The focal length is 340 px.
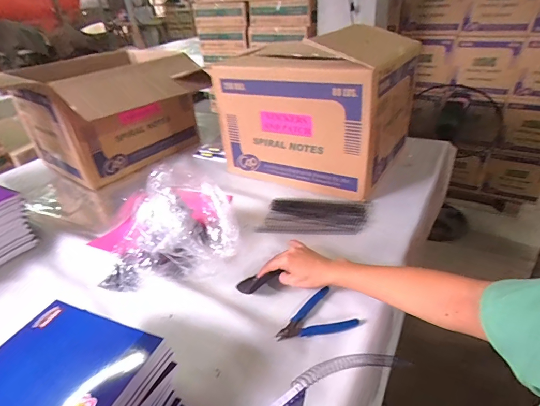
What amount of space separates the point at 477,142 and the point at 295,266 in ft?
5.44

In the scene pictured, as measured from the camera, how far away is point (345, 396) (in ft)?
1.31

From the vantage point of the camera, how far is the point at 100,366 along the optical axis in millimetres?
395

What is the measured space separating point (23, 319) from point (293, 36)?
65.48 inches

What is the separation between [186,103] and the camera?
1.07m

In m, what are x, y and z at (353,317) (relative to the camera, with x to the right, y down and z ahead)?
(0.128, 0.175, 0.515)

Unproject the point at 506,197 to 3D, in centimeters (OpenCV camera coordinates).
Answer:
(133.0, -3.1, 189.4)

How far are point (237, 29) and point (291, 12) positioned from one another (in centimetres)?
34.0

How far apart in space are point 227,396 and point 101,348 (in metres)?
0.17

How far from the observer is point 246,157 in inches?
34.73

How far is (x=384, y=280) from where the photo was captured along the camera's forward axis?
1.576ft

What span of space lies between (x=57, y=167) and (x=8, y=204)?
0.34 meters

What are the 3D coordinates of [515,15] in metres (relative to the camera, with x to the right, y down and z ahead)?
(1.267, -0.965, 1.740)

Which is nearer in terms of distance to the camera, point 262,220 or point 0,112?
point 262,220

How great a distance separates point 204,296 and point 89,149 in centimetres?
55.4

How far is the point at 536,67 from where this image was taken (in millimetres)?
1572

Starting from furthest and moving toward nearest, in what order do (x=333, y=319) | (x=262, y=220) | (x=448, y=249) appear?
(x=448, y=249)
(x=262, y=220)
(x=333, y=319)

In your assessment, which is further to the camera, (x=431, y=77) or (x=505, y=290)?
(x=431, y=77)

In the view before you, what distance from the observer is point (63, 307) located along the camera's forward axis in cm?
47.2

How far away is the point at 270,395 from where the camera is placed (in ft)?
1.40

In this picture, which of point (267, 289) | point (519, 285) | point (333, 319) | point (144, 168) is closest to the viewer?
point (519, 285)

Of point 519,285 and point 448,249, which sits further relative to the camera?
point 448,249

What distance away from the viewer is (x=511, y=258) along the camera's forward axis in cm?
162.6
